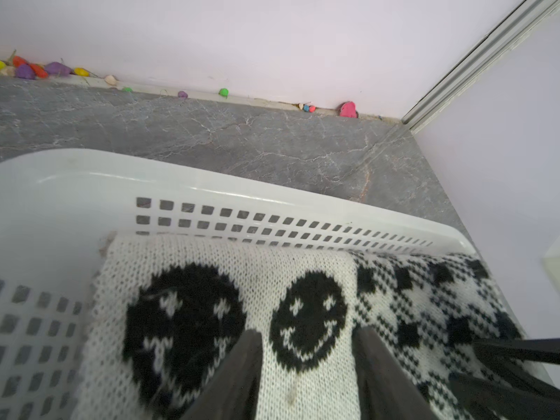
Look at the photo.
- Range to the point at (245, 36) (centimeters)? Return JSON.
- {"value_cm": 27.8}
- Range to the point at (352, 194) (centimeters)? Return JSON.
- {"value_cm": 34.1}
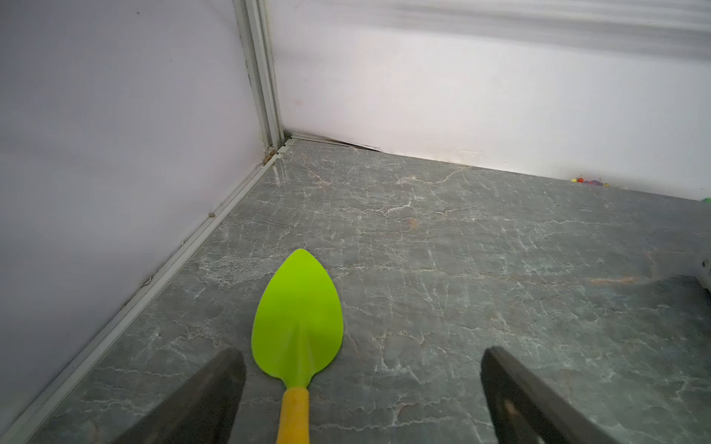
- Range to the point at (432, 144) (centimeters)? Return JSON.
- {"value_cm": 42.2}
- Range to the point at (252, 132) (centimeters)? Return JSON.
- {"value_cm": 38.3}
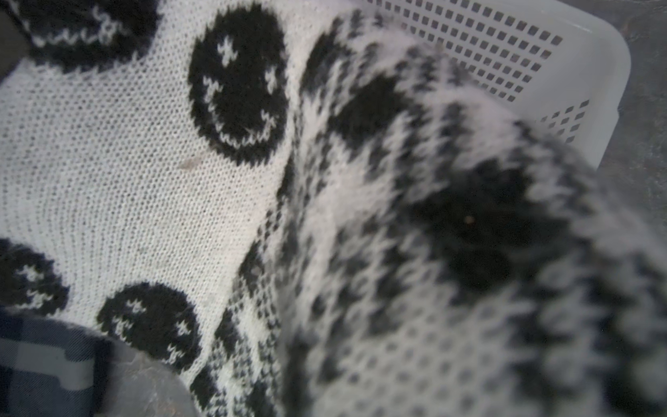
- Range to the point at (574, 135) (centimeters)? Return JSON.
- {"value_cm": 21.4}
- Range to the point at (137, 286) (centimeters)? Return JSON.
- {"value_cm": 12.6}
